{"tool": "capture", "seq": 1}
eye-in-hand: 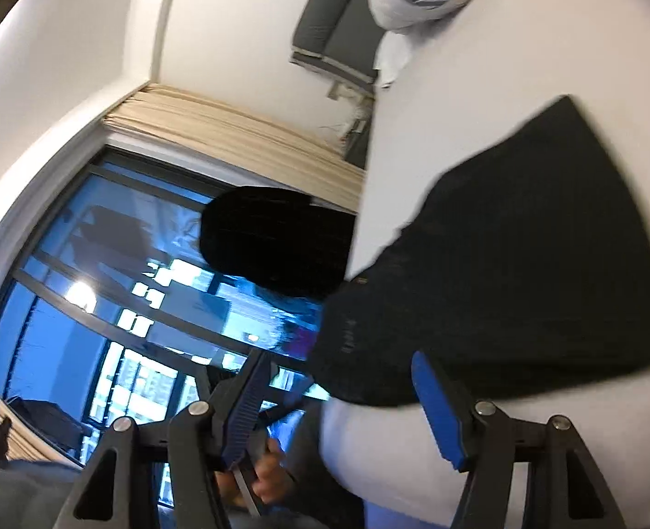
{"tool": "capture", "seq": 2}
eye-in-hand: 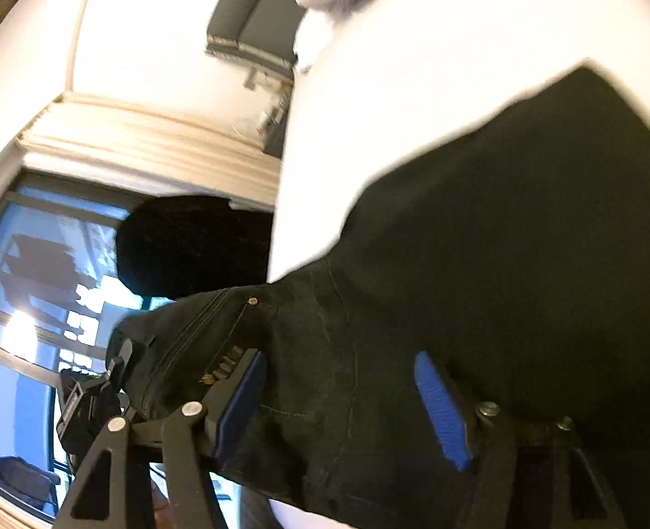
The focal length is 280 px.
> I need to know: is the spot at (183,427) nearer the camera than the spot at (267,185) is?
Yes.
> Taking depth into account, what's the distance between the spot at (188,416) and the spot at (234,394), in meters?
About 0.02 metres.
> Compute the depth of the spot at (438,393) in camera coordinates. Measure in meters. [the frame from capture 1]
About 0.09 metres.
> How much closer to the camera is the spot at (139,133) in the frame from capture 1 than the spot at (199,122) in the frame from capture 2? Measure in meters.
0.34 metres.
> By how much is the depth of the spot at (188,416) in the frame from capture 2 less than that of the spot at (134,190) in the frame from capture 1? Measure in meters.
1.65 metres.
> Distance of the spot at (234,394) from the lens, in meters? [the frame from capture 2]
About 0.08 metres.
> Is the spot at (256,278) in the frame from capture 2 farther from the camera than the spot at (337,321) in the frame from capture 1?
Yes.
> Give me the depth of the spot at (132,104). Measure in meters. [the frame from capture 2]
About 1.66 metres.
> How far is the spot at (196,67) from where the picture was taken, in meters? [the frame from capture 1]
About 1.87 metres.
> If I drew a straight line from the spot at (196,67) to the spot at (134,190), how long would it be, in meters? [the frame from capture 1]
About 1.24 metres.
